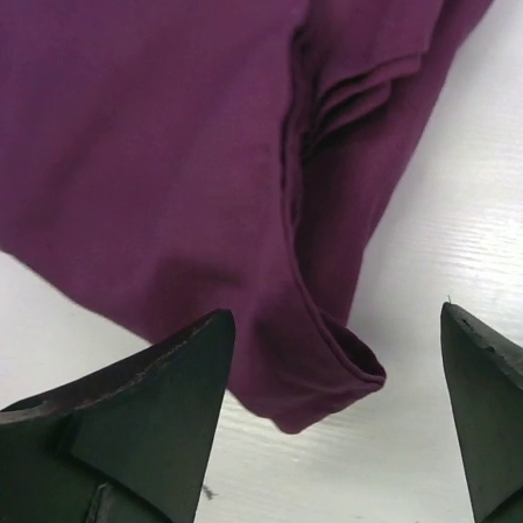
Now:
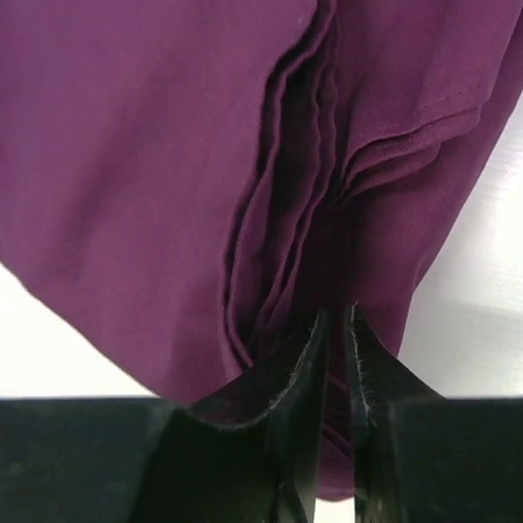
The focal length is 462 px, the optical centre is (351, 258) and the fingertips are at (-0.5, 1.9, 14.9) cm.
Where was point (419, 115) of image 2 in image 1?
[374, 59]
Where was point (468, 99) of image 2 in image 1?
[411, 47]
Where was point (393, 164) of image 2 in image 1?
[356, 100]
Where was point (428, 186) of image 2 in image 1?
[381, 138]
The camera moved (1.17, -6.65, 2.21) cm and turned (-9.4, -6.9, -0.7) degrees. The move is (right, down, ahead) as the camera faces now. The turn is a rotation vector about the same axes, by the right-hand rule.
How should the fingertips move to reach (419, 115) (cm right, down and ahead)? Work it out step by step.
Match in image 1: (374, 59)
Lens distortion: small
Corrected for the turn = (374, 59) rotated by (9.4, 6.9, 0.7) degrees = (438, -42)
Disparity in y = -42 - 115 = -157 px
Pixels from centre = -42 - 258 = -300 px
Depth = (focal length × move down - pixels from centre × move ahead) / disparity = (462 × (-6.65) - (-300) × 2.21) / (-157) = (-3072.3 - (-663)) / (-157) = -2409.3 / (-157) = 15.3 cm
Right of the camera = (x - centre x) × depth / focal length = (419 - 351) × 15.3 / 462 = 2.3 cm
Down from the camera = (y - centre y) × depth / focal length = (115 - 258) × 15.3 / 462 = -4.7 cm
From the fingertips = (right, down, depth) - fingertips = (2.3, -4.7, 15.3) - (-0.5, 1.9, 14.9) = (2.8, -6.6, 0.4) cm
Between the fingers? no
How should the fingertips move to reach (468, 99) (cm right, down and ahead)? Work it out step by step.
Match in image 1: (411, 47)
Lens distortion: small
Corrected for the turn = (411, 47) rotated by (9.4, 6.9, 0.7) degrees = (481, -59)
Disparity in y = -59 - 99 = -158 px
Pixels from centre = -59 - 258 = -317 px
Depth = (focal length × move down - pixels from centre × move ahead) / disparity = (462 × (-6.65) - (-317) × 2.21) / (-158) = (-3072.3 - (-700.57)) / (-158) = -2371.73 / (-158) = 15.0 cm
Right of the camera = (x - centre x) × depth / focal length = (468 - 351) × 15.0 / 462 = 3.8 cm
Down from the camera = (y - centre y) × depth / focal length = (99 - 258) × 15.0 / 462 = -5.2 cm
From the fingertips = (right, down, depth) - fingertips = (3.8, -5.2, 15.0) - (-0.5, 1.9, 14.9) = (4.3, -7.1, 0.1) cm
Between the fingers? no
